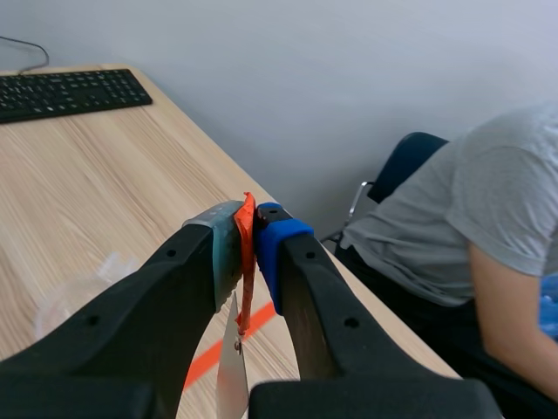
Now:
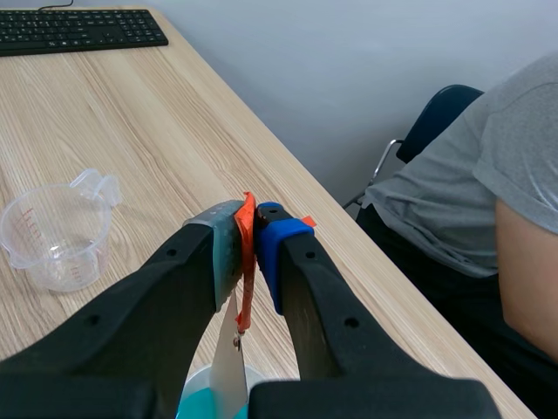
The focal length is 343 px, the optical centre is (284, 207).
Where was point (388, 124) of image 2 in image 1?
[357, 166]
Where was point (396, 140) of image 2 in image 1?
[367, 182]
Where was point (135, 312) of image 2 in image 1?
on the gripper
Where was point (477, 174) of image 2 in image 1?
[450, 220]
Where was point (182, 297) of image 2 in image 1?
on the gripper
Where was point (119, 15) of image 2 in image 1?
[101, 76]
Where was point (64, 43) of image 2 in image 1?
[50, 108]
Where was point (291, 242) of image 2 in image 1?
on the gripper
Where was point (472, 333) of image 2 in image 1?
[453, 359]
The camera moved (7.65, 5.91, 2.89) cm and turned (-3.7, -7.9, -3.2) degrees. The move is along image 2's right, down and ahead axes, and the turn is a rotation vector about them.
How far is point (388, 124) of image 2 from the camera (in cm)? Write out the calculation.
Same point in image 1: (357, 166)
Lens distortion: small
Corrected for the turn = (357, 166) rotated by (3.7, 7.9, 3.2) degrees = (412, 147)
Shift in x = 412 - 388 = 24 px
Pixels from centre = 412 - 284 = 128 px
Depth = (focal length * move right - pixels from centre * move ahead) / shift = (343 * 7.65 - 128 * 2.89) / 24 = (2623.95 - 369.92) / 24 = 2254.03 / 24 = 93.9 cm
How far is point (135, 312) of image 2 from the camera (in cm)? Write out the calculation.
Same point in image 1: it moves with the camera, so can't triangulate
Estimated depth: about 6.7 cm
